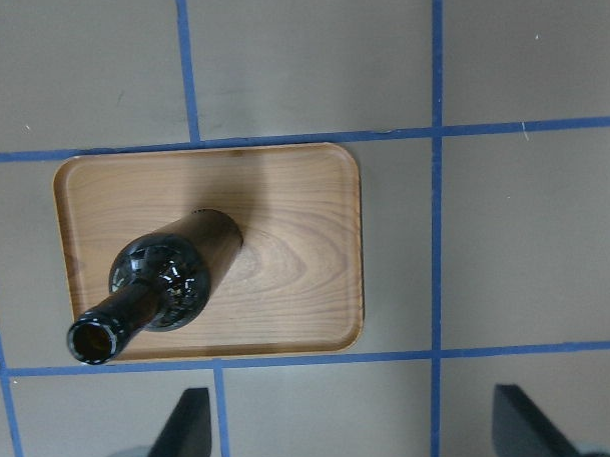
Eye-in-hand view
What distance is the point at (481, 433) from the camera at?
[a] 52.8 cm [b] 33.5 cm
a
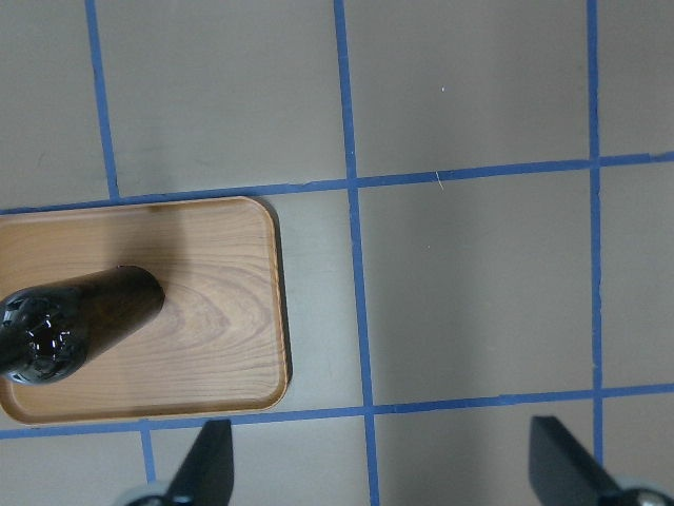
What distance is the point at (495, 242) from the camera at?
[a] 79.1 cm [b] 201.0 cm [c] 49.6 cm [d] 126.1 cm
c
